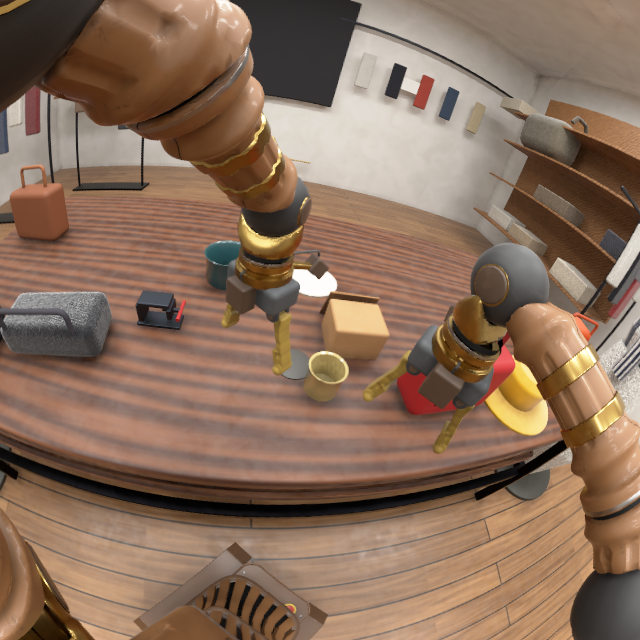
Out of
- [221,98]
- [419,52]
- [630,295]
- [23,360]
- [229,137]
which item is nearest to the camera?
[221,98]

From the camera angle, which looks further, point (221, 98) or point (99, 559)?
point (99, 559)

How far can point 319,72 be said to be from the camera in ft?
10.58

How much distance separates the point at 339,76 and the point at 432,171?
2381 millimetres

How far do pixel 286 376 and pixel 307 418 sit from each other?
0.11 metres

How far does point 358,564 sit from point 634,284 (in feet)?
10.81

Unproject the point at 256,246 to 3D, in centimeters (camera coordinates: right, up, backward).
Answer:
(-6.5, 7.6, -29.0)

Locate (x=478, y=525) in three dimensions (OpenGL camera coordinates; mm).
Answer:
(840, -1089, -1120)

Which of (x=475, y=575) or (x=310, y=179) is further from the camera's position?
(x=310, y=179)

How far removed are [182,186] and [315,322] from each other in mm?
3659

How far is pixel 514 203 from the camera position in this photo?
3.77 metres

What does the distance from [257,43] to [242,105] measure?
4.78m

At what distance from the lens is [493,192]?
192.91 inches

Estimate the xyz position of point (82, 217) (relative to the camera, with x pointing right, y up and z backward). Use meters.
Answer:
(-1.071, 0.462, -0.956)

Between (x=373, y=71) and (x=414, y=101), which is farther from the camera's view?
(x=414, y=101)

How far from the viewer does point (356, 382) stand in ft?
2.27

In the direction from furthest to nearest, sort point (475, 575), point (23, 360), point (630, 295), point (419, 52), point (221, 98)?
point (419, 52)
point (630, 295)
point (475, 575)
point (23, 360)
point (221, 98)

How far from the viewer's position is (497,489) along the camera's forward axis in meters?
1.11

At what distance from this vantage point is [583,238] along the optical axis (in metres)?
2.56

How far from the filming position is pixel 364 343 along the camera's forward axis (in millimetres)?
703

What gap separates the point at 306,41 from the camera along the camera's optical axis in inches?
112.32

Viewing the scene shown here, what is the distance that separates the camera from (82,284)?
0.69 m

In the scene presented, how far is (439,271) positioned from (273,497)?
3.815 ft
